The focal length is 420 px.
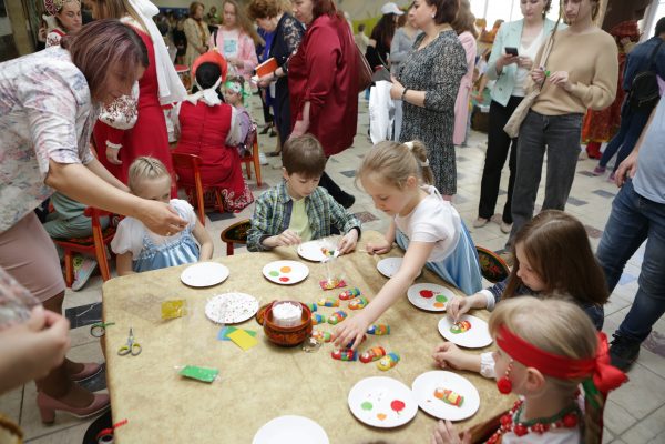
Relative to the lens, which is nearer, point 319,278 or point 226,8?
point 319,278

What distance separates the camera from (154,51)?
2.36 meters

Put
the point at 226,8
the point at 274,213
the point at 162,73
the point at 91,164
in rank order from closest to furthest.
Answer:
the point at 91,164, the point at 274,213, the point at 162,73, the point at 226,8

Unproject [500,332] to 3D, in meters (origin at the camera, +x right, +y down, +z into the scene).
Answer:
(0.37, 0.25, 0.94)

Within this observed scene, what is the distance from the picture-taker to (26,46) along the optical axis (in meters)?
5.24

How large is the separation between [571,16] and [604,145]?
16.3 feet

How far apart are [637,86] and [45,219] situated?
5.46 m

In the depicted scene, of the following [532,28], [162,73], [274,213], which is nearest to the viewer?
[274,213]

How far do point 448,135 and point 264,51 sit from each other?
3359 mm

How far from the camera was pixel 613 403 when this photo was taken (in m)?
2.02

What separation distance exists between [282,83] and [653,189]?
278 centimetres

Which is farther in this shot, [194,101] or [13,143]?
[194,101]

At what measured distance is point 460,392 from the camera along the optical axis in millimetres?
1104

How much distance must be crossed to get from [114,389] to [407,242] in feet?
3.96

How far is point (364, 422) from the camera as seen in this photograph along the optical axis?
3.29 ft

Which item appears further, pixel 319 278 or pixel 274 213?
pixel 274 213

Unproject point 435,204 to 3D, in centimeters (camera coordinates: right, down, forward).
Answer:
(39, -7, 161)

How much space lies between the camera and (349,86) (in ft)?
9.66

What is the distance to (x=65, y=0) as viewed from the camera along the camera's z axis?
3039mm

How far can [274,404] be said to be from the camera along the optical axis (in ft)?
3.45

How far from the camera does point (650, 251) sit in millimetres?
1925

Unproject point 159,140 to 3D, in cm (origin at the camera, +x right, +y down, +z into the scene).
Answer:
(-107, -50, 262)

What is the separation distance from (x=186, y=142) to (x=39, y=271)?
7.94ft
